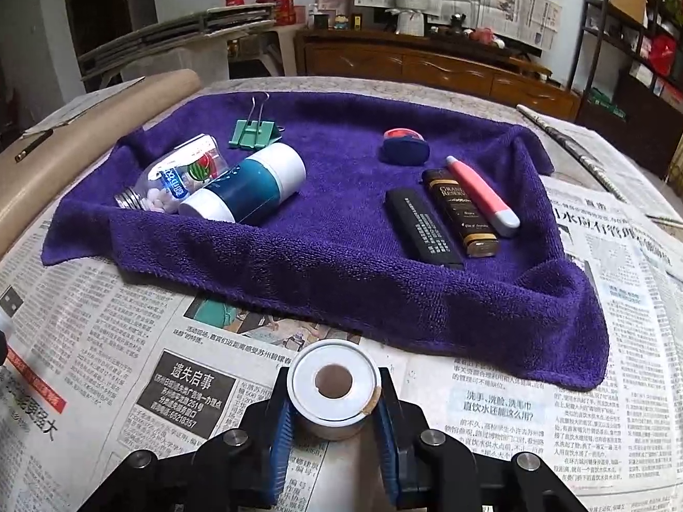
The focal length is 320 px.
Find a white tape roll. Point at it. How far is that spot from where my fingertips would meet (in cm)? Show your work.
Where the fingertips would meet: at (335, 384), depth ~ 12.9 cm
White tape roll: at (333, 393), depth ~ 10.4 cm
Forward = object depth - fingertip depth = 10.4 - 12.9 = -2.5 cm
Right of the fingertips ~ -0.1 cm
Down from the fingertips ~ -0.4 cm
Straight-line distance = sqrt(forward**2 + right**2 + down**2) = sqrt((-2.5)**2 + (-0.1)**2 + (-0.4)**2) = 2.5 cm
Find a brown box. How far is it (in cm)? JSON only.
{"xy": [458, 212], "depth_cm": 17.5}
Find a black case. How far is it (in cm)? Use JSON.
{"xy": [423, 228], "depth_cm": 16.4}
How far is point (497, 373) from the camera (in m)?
0.128
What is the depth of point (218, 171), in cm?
19.6
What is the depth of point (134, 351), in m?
0.136
